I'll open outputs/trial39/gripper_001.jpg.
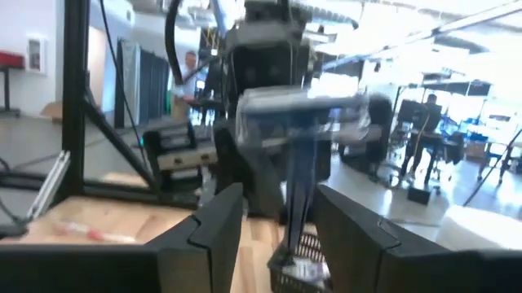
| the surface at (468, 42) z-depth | 4.120 metres |
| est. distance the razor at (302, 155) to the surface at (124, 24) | 5.347 metres |
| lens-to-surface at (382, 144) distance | 0.209 metres |
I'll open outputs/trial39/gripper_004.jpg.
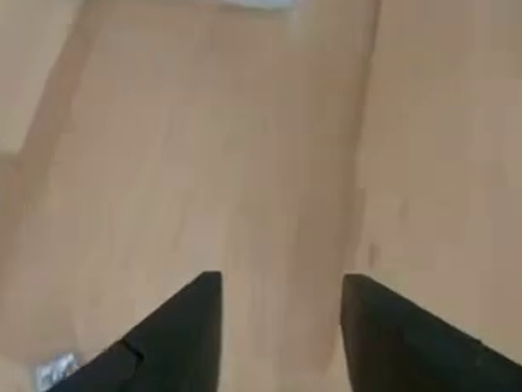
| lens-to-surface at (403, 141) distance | 0.234 metres |
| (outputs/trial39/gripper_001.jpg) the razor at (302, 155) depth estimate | 0.101 metres |
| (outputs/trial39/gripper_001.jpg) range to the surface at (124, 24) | 4.456 metres |
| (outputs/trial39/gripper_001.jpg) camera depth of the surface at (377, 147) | 0.212 metres |
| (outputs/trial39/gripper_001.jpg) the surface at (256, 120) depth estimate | 0.086 metres |
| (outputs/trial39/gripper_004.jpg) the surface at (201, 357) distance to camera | 0.076 metres |
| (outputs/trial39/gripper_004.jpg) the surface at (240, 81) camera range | 0.244 metres |
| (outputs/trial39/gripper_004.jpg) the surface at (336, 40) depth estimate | 0.253 metres |
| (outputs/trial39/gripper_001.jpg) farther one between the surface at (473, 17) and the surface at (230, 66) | the surface at (473, 17) |
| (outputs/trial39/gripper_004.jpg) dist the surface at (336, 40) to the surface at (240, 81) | 0.048 metres |
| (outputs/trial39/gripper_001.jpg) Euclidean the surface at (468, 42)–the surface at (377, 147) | 5.323 metres |
